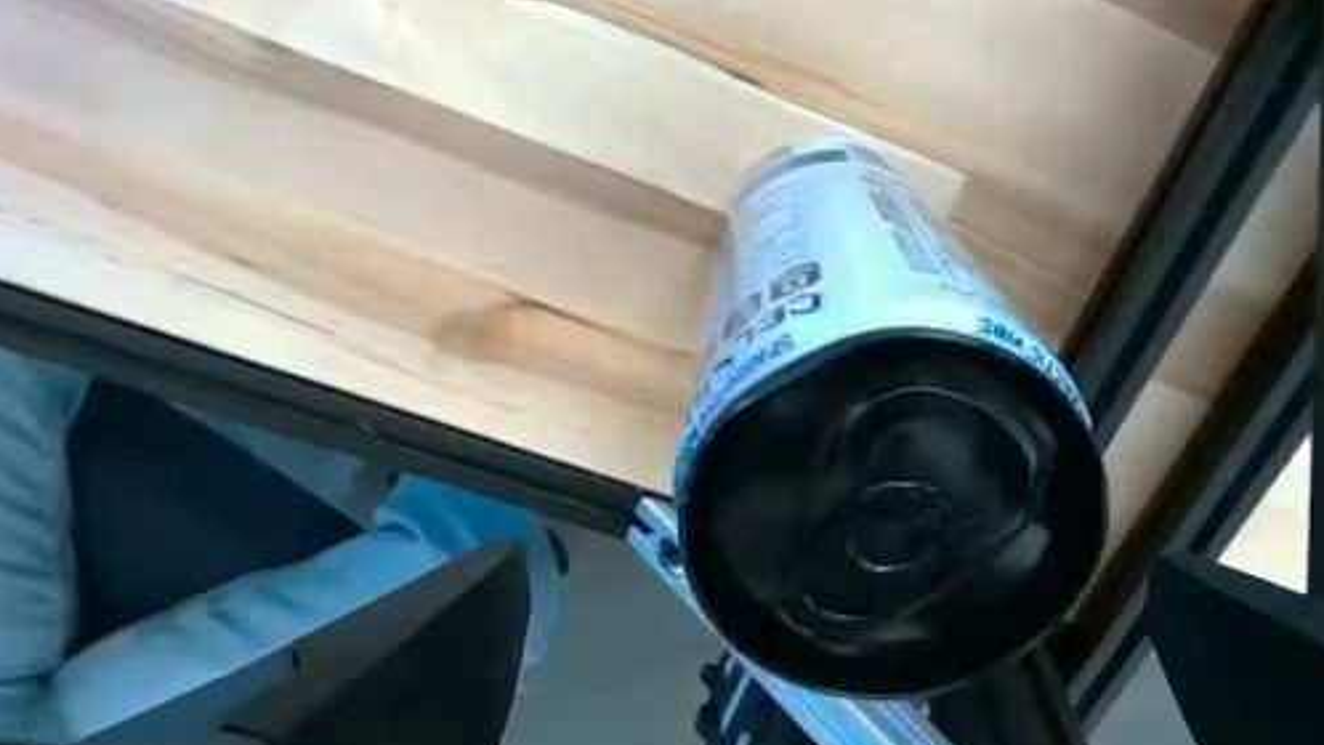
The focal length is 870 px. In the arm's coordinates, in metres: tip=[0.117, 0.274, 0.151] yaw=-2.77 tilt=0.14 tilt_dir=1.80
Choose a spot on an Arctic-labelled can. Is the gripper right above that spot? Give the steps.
Arctic-labelled can: pixel (886, 477)
Where the gripper would land: (855, 545)
Error right in the picture ≈ 0.003 m
Error up in the picture ≈ 0.010 m
Picture right, in the arm's axes = (cos(yaw), sin(yaw)) = (cos(-2.77), sin(-2.77)) = (-0.932, -0.363)
Picture up, in the arm's axes = (-sin(yaw), cos(yaw)) = (0.363, -0.932)
Move = error right × picture right + error up × picture up = 0.003 × (-0.932, -0.363) + 0.010 × (0.363, -0.932) = (0.001, -0.010) m
Target = tip + move = (0.117, 0.274) + (0.001, -0.010) = (0.118, 0.264) m
Distance to move = √(0.001² + (-0.010)²) = 0.010 m
Lined up (within 0.02 m)? 0.010 < 0.02, so yes
